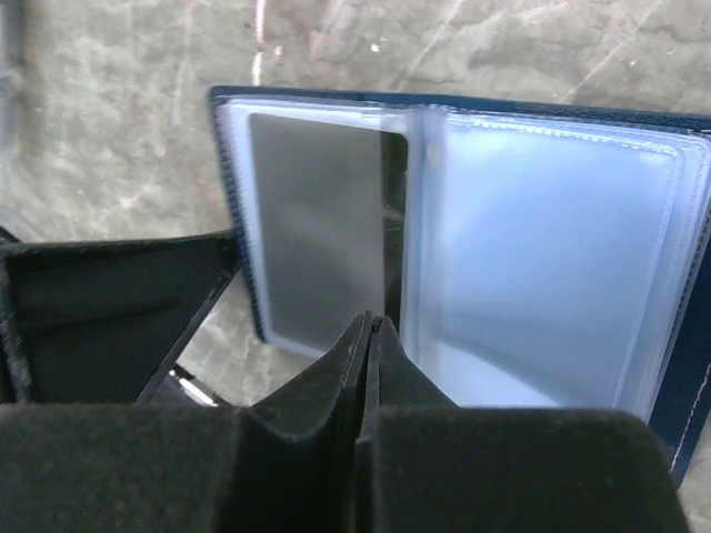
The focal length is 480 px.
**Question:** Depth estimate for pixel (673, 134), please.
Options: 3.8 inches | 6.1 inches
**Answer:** 3.8 inches

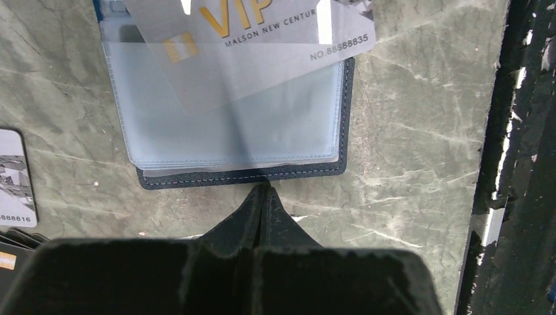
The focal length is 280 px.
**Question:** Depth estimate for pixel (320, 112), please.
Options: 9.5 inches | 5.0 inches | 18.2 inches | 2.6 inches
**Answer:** 5.0 inches

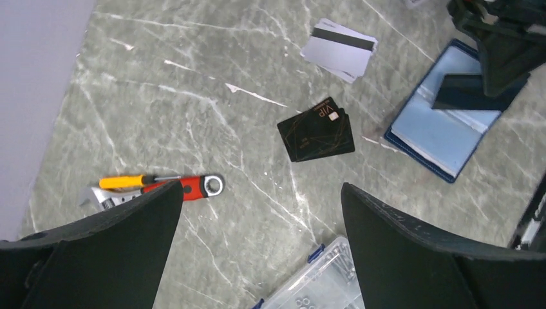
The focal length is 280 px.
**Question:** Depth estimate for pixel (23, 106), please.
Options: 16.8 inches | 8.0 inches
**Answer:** 16.8 inches

